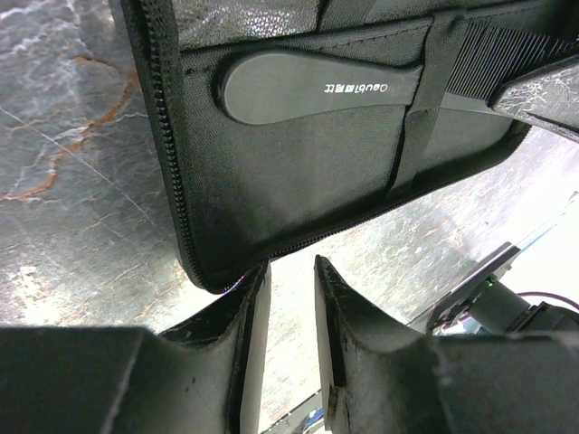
[request] how far away is pixel column 55, row 82 from pixel column 381, row 95
In cm, please. Reply in plain English.
[reply] Best guess: 10 cm.
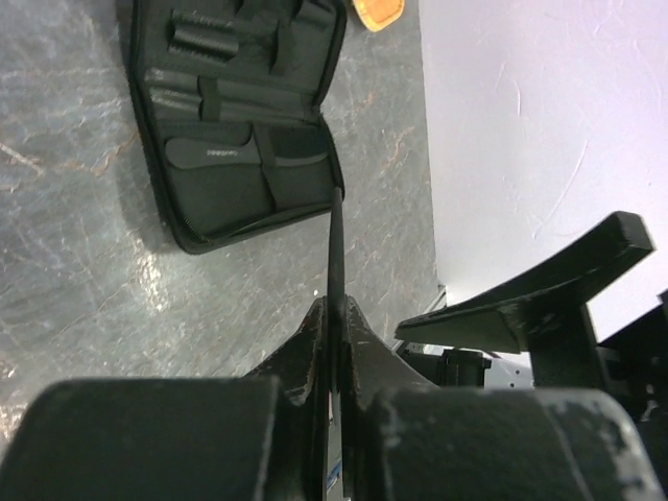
[request] how far away is pixel column 499, row 261 from pixel column 79, row 273
In cm, please. Reply in plain English.
[reply] Best guess: 77 cm.
